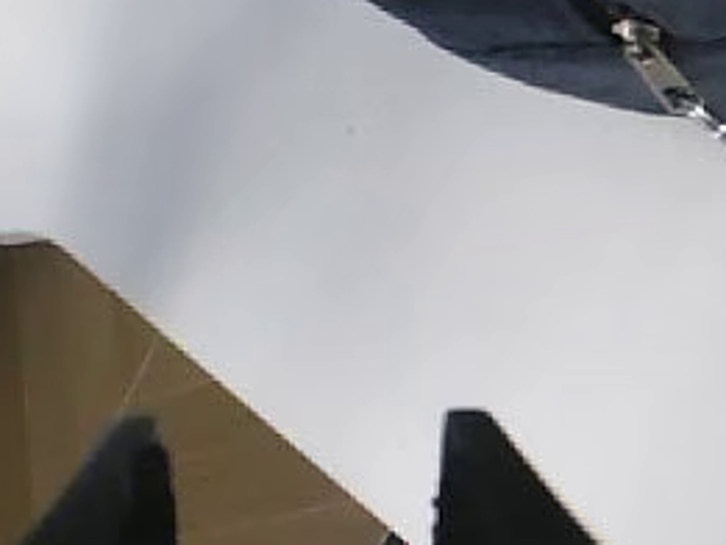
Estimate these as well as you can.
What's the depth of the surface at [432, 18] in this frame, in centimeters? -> 22
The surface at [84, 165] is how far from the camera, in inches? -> 17
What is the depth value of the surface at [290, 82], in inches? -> 15
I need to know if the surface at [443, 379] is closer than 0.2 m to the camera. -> no
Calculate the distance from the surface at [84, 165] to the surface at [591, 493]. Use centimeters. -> 21
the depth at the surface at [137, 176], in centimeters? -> 42
